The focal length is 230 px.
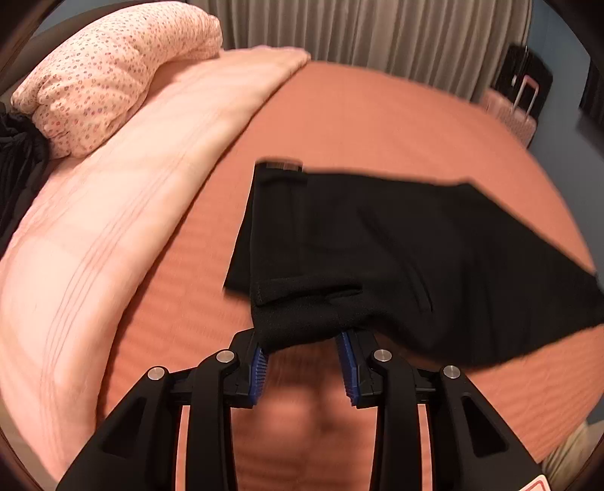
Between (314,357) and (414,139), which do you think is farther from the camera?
(414,139)

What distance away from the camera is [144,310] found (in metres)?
0.193

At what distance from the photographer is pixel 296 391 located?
0.164 meters

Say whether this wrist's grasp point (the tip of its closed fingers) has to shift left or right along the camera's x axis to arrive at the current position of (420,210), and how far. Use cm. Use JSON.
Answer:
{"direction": "right", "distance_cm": 14.0}

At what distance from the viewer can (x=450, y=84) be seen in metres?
1.090

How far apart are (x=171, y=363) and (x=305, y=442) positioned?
0.133 metres

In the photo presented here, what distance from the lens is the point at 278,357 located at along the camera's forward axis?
0.582 ft

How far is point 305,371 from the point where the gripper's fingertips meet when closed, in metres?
0.075

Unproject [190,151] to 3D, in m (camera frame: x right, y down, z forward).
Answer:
(-0.162, -0.144, 0.286)

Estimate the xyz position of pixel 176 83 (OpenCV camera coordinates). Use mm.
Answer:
(-378, -503, 485)

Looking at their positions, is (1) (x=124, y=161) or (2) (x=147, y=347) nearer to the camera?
(2) (x=147, y=347)

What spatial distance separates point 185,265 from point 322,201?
166 mm

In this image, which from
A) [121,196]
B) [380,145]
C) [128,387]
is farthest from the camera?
[380,145]

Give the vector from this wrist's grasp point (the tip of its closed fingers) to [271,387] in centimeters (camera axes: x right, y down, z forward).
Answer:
(-2.6, 7.4, 3.4)

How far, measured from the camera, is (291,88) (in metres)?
0.542

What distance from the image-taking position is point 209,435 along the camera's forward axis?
0.143 feet

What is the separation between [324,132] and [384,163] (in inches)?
5.14

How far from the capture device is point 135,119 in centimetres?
36.2

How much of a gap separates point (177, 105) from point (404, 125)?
0.518 m

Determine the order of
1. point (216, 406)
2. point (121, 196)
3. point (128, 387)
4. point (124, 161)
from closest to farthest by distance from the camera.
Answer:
1. point (216, 406)
2. point (128, 387)
3. point (121, 196)
4. point (124, 161)

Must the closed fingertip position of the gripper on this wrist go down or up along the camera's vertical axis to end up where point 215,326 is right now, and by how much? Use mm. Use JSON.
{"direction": "down", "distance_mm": 34}

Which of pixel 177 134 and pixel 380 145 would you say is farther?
pixel 380 145

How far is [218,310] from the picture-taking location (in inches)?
8.23

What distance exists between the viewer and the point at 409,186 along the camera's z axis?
0.910ft

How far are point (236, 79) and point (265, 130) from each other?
0.279 metres

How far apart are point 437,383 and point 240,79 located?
69.6cm

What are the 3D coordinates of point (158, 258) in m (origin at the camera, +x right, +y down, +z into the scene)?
(-0.165, 0.008, 0.230)
